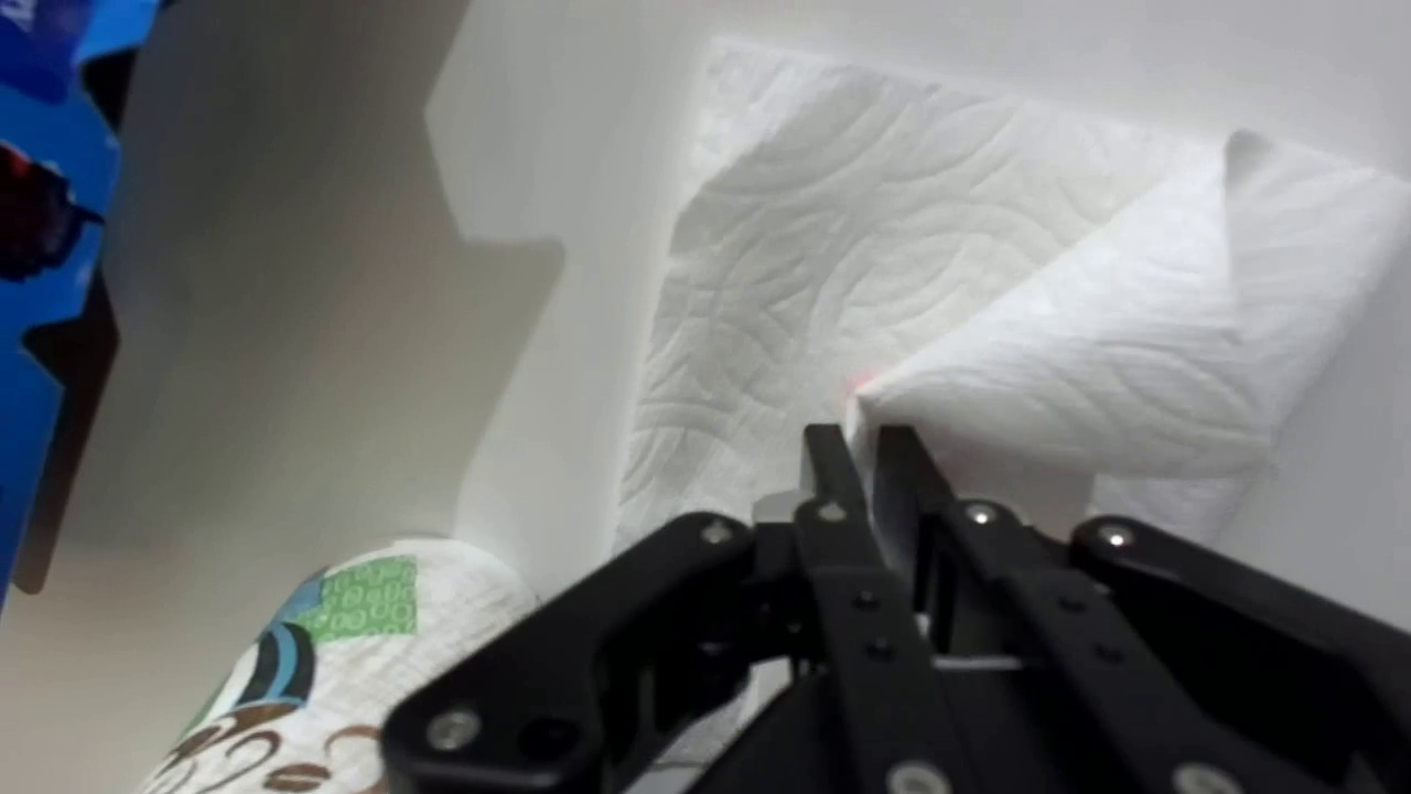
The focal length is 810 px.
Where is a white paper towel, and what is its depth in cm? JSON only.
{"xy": [1070, 282], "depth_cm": 15.5}
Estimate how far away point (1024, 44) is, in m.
0.15
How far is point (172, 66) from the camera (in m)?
0.14
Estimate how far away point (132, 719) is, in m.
0.20
